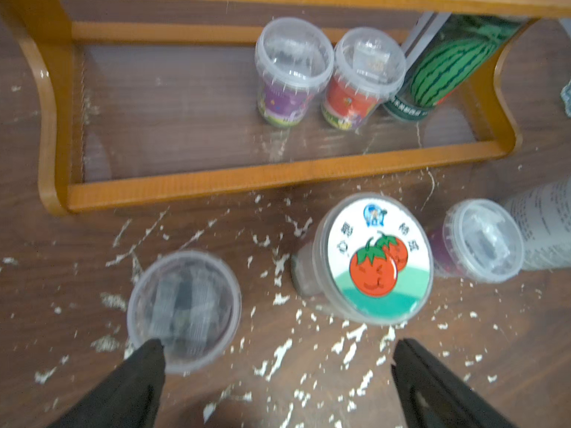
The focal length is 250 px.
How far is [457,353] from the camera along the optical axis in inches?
10.09

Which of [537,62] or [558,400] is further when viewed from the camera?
[537,62]

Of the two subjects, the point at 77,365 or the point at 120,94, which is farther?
the point at 120,94

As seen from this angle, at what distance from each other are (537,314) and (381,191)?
0.214 meters

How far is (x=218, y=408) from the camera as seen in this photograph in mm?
198

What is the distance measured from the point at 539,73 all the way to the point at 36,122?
2.279ft

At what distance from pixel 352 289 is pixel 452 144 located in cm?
27.0

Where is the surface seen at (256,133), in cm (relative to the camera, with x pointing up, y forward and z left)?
(8.3, 27.3, 3.2)

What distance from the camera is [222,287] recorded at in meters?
0.166

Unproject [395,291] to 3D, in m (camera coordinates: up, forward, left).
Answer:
(-0.047, 0.167, -0.072)

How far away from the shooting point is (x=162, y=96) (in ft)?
0.852

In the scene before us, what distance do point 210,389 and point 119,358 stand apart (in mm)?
75

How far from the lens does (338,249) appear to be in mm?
166

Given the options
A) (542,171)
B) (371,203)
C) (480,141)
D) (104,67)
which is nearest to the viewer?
(371,203)

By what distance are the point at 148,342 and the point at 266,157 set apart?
0.672ft

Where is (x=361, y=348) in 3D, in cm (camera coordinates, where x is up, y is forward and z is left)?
(-11.7, 23.6, -7.0)

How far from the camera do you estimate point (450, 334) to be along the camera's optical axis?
26.0cm

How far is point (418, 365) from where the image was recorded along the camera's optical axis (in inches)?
3.15

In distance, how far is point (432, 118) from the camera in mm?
334

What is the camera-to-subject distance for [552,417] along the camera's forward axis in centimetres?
26.0

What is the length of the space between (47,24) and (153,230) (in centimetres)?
18.0

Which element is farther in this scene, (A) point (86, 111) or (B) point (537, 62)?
(B) point (537, 62)

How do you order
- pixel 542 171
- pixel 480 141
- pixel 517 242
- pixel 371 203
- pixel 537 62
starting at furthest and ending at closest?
1. pixel 537 62
2. pixel 542 171
3. pixel 480 141
4. pixel 517 242
5. pixel 371 203
